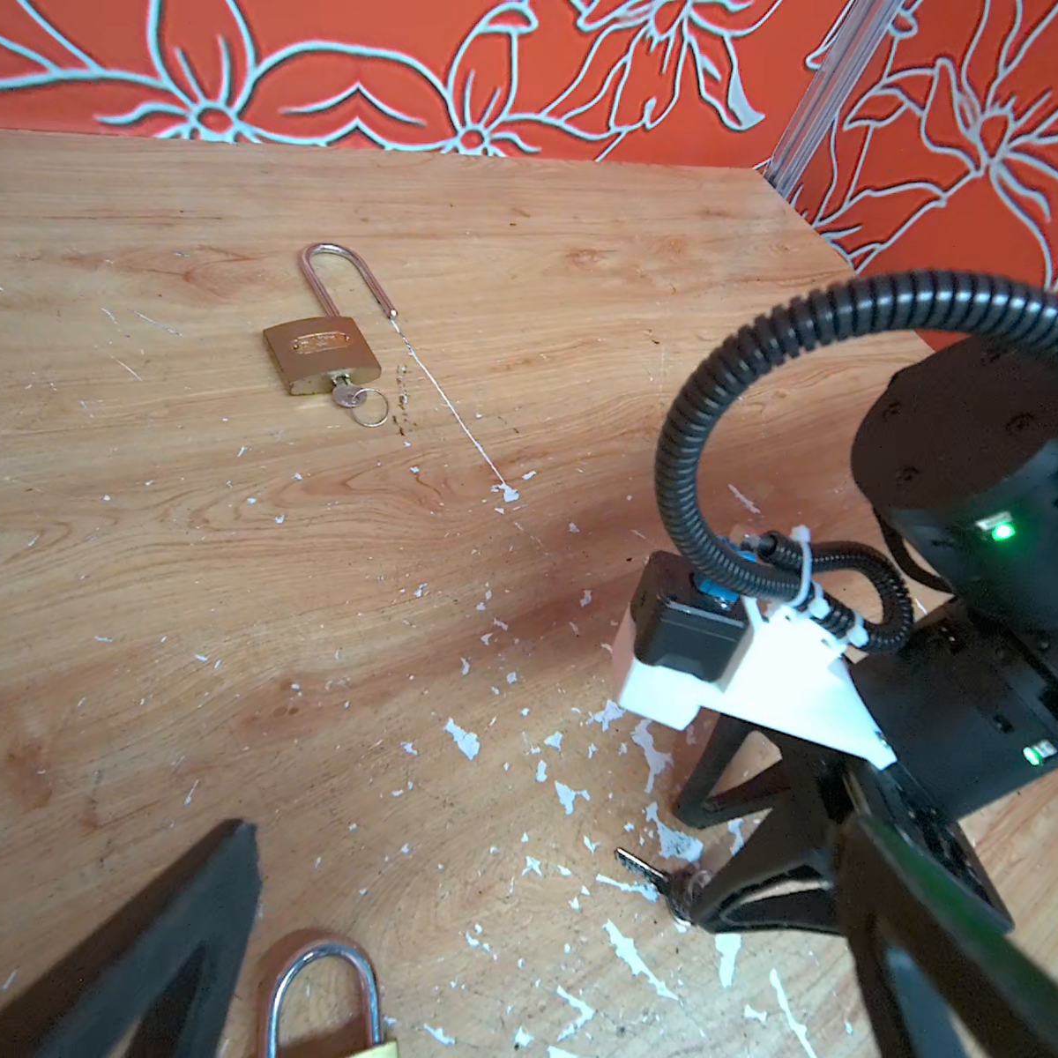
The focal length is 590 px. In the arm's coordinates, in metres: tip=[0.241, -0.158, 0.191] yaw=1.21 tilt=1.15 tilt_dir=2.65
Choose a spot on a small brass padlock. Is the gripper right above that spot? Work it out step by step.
Small brass padlock: at (331, 945)
Where the gripper would land: (408, 947)
Error right in the picture ~ -0.029 m
Error up in the picture ~ 0.000 m
Picture right, in the arm's axes = (cos(yaw), sin(yaw)) = (cos(1.21), sin(1.21)) = (0.353, 0.936)
Picture up, in the arm's axes = (-sin(yaw), cos(yaw)) = (-0.936, 0.353)
Move = error right * picture right + error up * picture up = -0.029 * (0.353, 0.936) + 0.000 * (-0.936, 0.353) = (-0.010, -0.027) m
Goal = tip + move = (0.241, -0.158) + (-0.010, -0.027) = (0.231, -0.185) m
Distance to move = sqrt((-0.010)**2 + (-0.027)**2) = 0.029 m
Lined up (within 0.02 m)? 0.029 >= 0.02, so no
